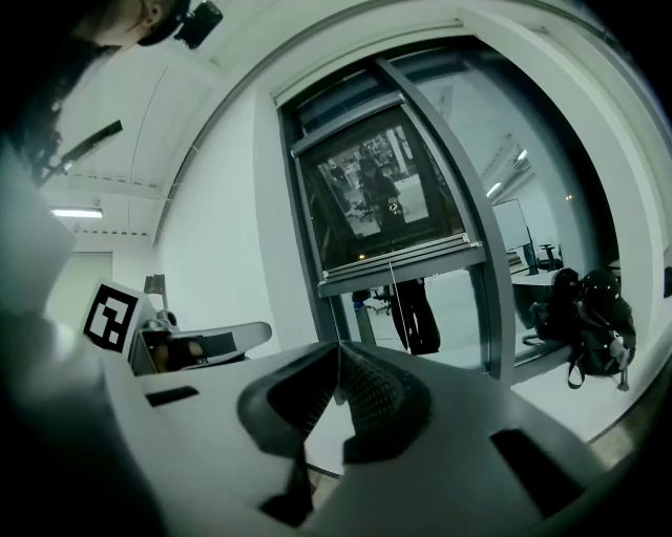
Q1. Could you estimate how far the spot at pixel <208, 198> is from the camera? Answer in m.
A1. 0.82 m

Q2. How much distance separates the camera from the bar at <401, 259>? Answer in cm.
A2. 61 cm

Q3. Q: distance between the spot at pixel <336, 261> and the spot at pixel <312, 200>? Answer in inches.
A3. 14 in

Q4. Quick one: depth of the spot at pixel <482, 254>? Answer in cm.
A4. 47 cm

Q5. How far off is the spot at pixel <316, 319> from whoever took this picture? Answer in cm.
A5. 73 cm

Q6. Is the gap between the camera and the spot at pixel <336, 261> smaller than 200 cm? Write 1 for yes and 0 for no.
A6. 1

